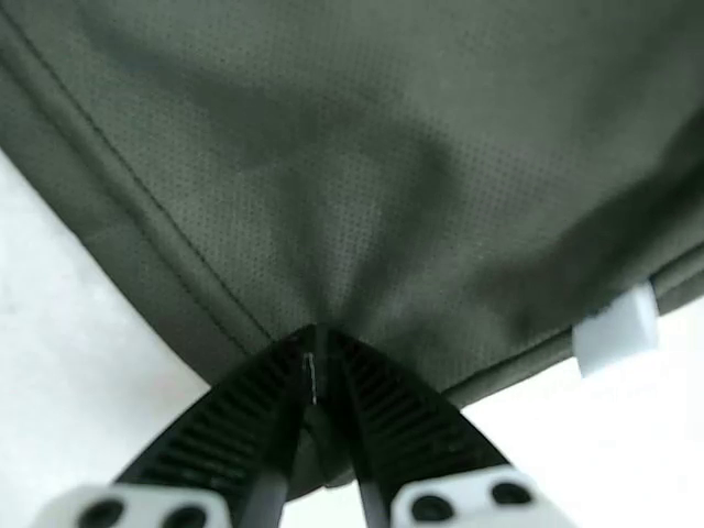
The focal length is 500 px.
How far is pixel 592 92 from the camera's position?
4.37 inches

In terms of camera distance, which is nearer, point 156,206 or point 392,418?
point 392,418

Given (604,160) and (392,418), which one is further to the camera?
(604,160)

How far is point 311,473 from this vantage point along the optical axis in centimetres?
13.1

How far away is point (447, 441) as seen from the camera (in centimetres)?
8.7

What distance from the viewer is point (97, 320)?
13.0 centimetres

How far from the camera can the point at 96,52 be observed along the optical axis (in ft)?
0.357

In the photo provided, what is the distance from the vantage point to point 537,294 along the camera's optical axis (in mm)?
122

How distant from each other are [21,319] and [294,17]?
10.4cm

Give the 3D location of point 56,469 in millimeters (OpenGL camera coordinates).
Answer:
(-87, -61, -147)

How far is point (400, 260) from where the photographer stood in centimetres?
12.1

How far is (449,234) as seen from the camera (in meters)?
0.118

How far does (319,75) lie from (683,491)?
14.1 centimetres

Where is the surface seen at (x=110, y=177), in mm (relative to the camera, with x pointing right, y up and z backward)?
(-56, 20, -116)

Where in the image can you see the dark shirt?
(363, 165)

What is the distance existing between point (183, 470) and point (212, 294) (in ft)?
0.165

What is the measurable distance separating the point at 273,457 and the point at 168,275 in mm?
56
